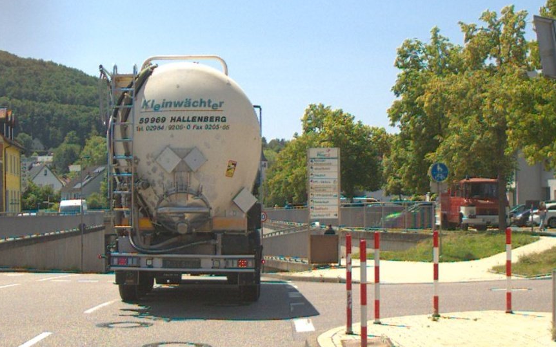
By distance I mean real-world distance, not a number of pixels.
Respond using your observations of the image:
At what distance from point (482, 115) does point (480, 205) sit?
491 centimetres

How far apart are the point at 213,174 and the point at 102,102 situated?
203cm

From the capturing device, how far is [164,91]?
16.1 metres

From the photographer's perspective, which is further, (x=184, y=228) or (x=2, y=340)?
(x=184, y=228)

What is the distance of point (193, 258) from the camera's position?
52.0ft

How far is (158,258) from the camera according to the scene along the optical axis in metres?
15.8

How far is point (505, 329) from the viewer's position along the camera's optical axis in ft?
39.1

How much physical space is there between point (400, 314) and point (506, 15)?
107 feet

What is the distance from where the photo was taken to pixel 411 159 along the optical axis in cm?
5224

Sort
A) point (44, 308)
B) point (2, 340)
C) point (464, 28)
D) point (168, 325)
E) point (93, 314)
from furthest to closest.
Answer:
point (464, 28) → point (44, 308) → point (93, 314) → point (168, 325) → point (2, 340)

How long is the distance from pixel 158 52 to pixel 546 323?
7.32 m

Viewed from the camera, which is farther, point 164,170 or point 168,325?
point 164,170

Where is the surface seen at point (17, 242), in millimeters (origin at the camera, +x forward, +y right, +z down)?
(50567, -12834, 3250)

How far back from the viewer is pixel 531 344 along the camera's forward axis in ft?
34.5

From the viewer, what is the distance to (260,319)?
49.6 feet

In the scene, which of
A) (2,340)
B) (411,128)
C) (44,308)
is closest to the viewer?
(2,340)

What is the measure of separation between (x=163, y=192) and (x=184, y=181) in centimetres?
37

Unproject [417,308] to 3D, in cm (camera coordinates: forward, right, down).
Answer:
(1586, 209, 194)

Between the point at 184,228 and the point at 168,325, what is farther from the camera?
the point at 184,228

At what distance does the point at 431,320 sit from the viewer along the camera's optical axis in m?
13.0

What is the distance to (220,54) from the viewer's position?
54.9ft

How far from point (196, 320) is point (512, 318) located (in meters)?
4.51

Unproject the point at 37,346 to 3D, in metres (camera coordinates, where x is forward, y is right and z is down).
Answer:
(11.79, -2.77, 1.90)
